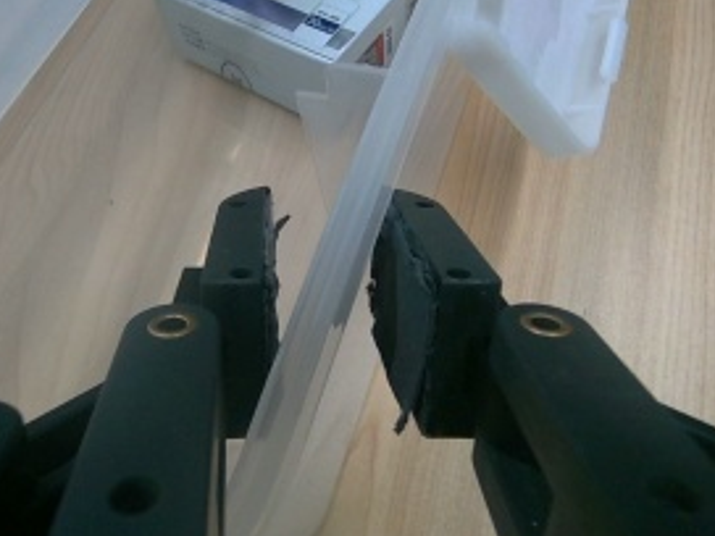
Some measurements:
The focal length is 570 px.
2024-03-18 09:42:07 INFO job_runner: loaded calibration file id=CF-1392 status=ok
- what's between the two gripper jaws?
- the edge of a clear, frosted plastic piece is between the jaws.
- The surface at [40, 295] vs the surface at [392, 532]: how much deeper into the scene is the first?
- Approximately 3.7 cm.
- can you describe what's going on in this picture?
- a dark gripper with two worn-looking jaws is open around the edge of a translucent plastic piece. behind it there's a white printed box and some more whitish plastic, all over a light wood-grain surface.
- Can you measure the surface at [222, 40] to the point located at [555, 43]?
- Approximately 12.1 cm.
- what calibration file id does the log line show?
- the calibration file id is CF-1392.
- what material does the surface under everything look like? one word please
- wood
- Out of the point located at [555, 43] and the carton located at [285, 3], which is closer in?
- The point located at [555, 43].
